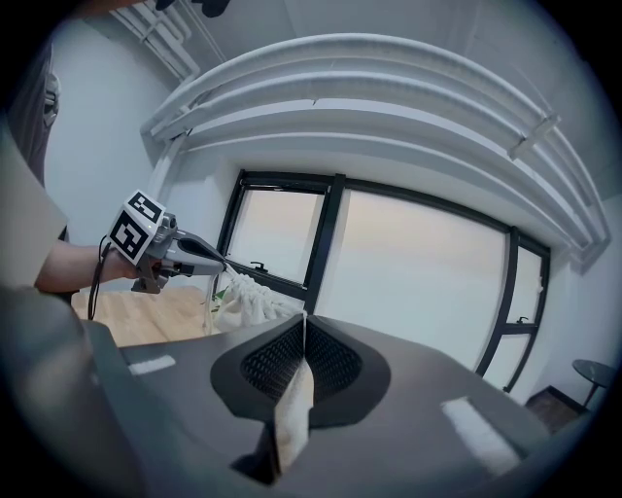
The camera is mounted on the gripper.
### Please report the distance between the lens and point (249, 185). Roughly is fine.
121 centimetres

### Which lies at the greater depth: point (242, 246) or point (347, 111)?
Point (242, 246)

### Can you tell how far point (240, 228) is from the camera? Roughly is fine.
124 centimetres

### Along the viewing direction, how far away is point (200, 296)? Roughly is fine.
79 centimetres

### 66 centimetres — is point (213, 218) closer than that to the camera?
No

### Depth estimate for point (436, 314), please. Roughly is fine.
82 centimetres

